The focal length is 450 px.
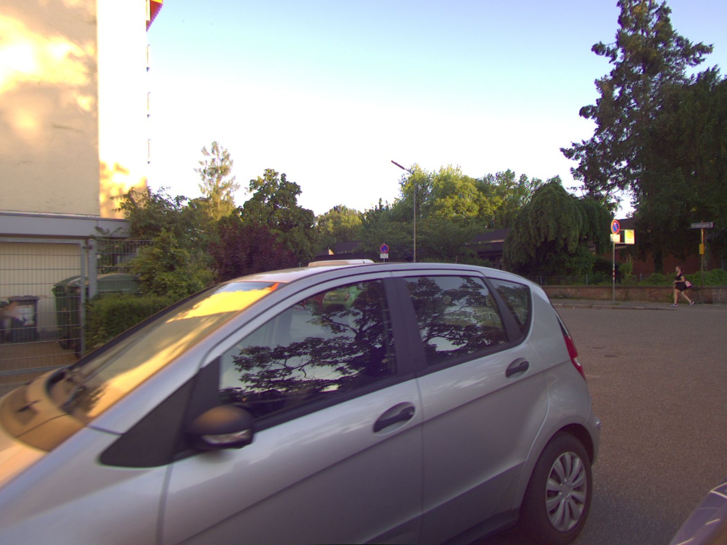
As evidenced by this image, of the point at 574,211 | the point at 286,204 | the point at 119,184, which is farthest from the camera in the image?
the point at 286,204

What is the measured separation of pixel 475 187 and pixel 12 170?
196 feet

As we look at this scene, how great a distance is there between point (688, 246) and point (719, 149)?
552 cm

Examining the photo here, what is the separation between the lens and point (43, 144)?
11.4 meters

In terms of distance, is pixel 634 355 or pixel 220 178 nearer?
pixel 634 355

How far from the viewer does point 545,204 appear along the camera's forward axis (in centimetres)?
2356

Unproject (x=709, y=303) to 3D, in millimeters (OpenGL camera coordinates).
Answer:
(14055, -1210, -18399)

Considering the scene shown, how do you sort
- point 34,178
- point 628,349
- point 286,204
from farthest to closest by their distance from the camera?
point 286,204 > point 34,178 > point 628,349

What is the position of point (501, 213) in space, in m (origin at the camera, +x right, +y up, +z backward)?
(19.89, 8.13, -64.80)

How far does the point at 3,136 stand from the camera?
10.9m

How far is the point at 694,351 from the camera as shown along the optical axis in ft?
27.5

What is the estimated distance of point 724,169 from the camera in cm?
2524

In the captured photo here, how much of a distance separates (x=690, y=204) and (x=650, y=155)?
3418mm

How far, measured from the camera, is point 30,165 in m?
11.2

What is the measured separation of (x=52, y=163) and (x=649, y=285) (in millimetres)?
23263

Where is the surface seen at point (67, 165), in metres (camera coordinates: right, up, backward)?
(-7.67, 2.68, -11.67)

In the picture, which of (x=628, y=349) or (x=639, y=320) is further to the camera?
(x=639, y=320)

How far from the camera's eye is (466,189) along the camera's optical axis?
63668 millimetres

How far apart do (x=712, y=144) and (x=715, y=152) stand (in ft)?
6.52

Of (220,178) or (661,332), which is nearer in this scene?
(661,332)

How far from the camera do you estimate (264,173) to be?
171ft

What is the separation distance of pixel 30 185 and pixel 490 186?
67.8 metres

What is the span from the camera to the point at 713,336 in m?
10.1
